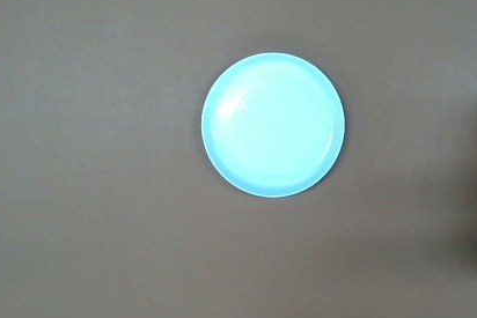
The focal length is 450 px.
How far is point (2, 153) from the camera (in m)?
0.605
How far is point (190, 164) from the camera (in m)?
0.607
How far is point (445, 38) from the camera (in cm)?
58.1
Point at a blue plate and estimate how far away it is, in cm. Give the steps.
Position in the image: (273, 111)
Edge pixels: (273, 53), (273, 197)
Size in pixels = 197 - 53 = 144 px
Real size ~ 18.5 cm
Distance = focal length * real size / size in pixels = 450 * 18.5 / 144 = 57.8 cm
